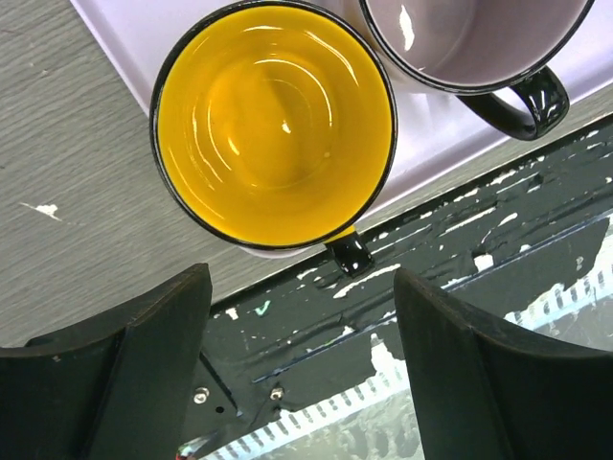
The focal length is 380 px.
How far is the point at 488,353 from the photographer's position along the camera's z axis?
73 millimetres

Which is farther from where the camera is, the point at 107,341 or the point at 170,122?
the point at 170,122

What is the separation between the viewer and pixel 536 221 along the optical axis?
10.05 inches

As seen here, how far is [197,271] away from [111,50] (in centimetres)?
13.7

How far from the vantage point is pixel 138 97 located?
0.195 meters

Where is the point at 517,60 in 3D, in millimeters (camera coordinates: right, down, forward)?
(82, -66, 143)

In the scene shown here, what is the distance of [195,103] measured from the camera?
145 mm

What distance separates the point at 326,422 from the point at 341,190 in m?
0.217

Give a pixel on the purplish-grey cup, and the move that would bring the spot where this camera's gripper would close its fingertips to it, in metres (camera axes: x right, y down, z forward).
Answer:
[468, 38], offset (0.089, -0.120, 0.050)

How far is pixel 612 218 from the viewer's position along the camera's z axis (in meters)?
0.261

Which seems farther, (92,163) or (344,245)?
(92,163)

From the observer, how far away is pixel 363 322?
0.267m

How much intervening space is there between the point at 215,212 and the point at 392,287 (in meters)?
0.155

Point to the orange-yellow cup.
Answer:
[276,126]

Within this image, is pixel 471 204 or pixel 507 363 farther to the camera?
pixel 471 204

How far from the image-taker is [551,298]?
0.914 feet

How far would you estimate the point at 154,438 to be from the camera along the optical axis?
3.73 inches

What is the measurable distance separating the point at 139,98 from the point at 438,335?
0.184 m

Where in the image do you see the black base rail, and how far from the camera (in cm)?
[402,316], 13.5 cm

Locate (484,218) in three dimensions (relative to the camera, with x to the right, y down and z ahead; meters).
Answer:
(0.119, -0.008, 0.250)
